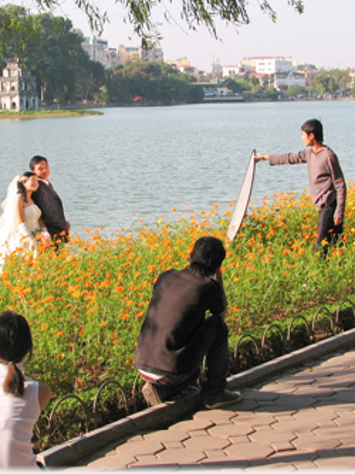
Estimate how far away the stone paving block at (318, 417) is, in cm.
444.1
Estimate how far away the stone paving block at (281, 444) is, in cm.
399.4
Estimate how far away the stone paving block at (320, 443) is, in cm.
402.7
